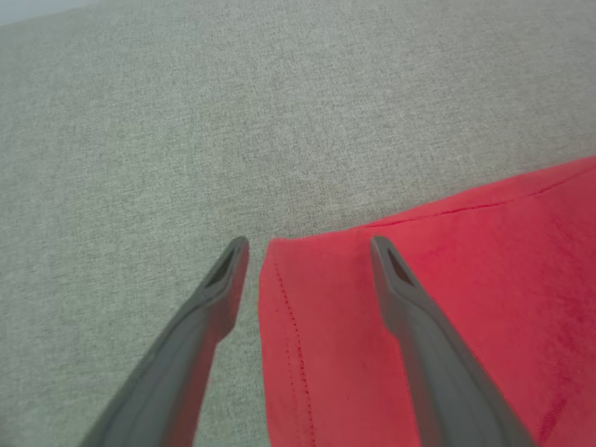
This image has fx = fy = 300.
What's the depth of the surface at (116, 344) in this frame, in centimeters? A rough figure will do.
12 centimeters
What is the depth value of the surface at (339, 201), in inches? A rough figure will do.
6 inches
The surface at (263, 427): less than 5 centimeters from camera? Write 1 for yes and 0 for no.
0
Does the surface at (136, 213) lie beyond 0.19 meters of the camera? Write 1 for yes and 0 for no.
0
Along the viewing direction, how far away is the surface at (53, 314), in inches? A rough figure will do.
5 inches
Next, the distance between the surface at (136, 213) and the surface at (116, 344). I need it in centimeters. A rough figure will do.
6 centimeters
